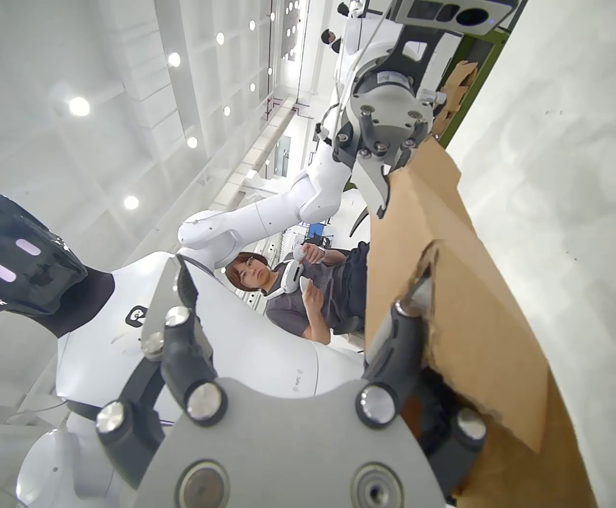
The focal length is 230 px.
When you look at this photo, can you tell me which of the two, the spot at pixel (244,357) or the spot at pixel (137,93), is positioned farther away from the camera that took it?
The spot at pixel (137,93)
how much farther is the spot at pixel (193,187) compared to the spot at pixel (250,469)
~5215 millimetres
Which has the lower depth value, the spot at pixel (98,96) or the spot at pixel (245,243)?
The spot at pixel (245,243)
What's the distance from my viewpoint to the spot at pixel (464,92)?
~635 millimetres
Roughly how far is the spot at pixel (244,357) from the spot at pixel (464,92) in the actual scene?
~918 millimetres
